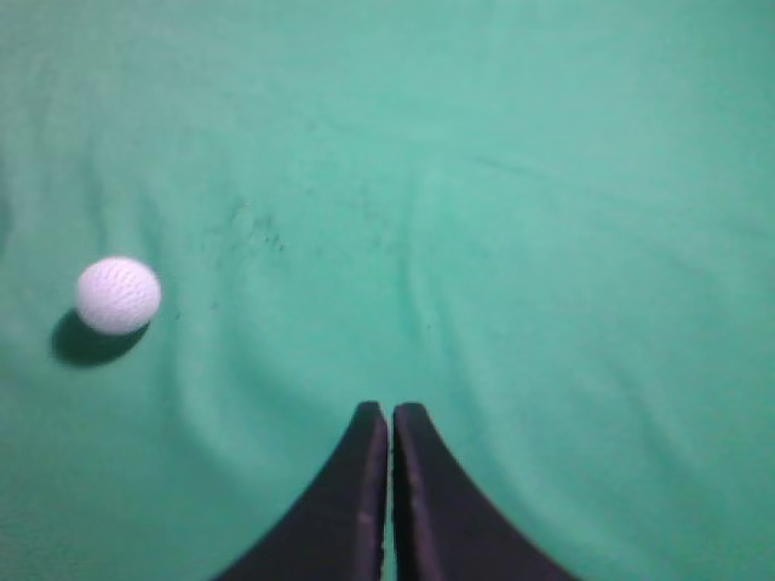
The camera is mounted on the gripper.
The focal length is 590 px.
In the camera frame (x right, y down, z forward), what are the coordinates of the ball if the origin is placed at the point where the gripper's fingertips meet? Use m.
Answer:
(-0.132, -0.015, 0.172)
